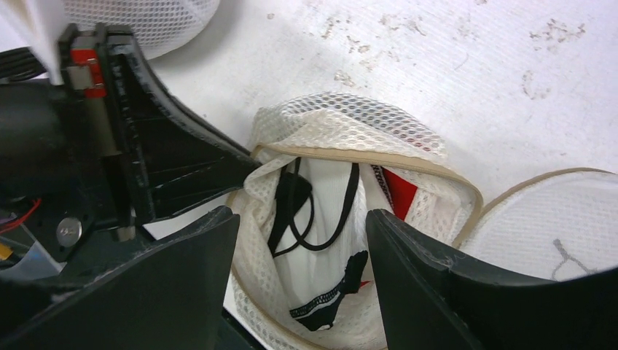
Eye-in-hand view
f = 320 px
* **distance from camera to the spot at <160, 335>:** 74 millimeters
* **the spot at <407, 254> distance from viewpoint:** 92 millimeters
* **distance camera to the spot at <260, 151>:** 214 millimeters
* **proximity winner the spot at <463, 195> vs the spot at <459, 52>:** the spot at <463, 195>
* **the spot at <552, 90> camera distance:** 245 millimeters
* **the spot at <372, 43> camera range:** 283 millimeters
